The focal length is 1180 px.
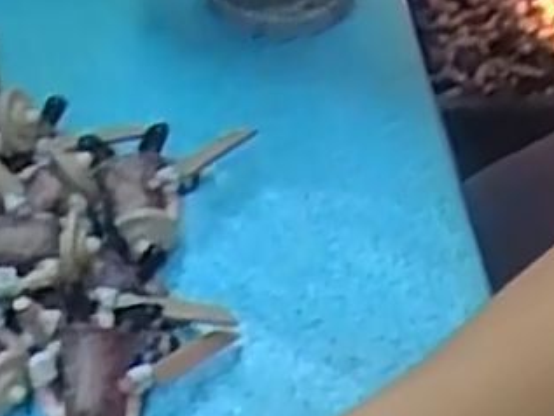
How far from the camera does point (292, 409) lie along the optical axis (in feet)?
1.449

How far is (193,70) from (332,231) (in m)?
0.174

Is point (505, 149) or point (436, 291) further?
point (505, 149)

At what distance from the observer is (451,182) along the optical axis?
0.543 m

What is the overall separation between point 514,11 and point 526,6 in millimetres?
12

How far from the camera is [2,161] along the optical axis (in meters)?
0.497

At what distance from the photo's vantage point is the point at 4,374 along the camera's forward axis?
0.425 m

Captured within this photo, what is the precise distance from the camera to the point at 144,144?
519mm

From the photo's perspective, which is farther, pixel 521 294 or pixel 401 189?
pixel 401 189

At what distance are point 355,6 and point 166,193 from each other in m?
0.199

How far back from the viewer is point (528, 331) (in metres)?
0.375

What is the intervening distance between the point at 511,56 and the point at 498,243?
226 mm

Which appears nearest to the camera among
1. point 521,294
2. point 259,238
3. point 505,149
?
point 521,294

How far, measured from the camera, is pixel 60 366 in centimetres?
41.9

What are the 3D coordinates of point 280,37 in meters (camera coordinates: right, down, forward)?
(0.002, -0.090, 0.623)

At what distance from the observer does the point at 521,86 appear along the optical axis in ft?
3.196

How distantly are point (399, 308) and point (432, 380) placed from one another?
127 millimetres

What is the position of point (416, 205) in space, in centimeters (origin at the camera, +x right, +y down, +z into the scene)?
(6.2, -0.1, 52.5)

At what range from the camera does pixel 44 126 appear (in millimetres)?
528

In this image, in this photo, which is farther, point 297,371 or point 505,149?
point 505,149

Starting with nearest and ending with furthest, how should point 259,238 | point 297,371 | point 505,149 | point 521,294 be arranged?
point 521,294 < point 297,371 < point 259,238 < point 505,149

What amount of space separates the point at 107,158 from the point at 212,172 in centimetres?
4.8

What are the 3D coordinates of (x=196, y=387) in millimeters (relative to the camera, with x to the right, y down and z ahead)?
(-30, 68, 450)
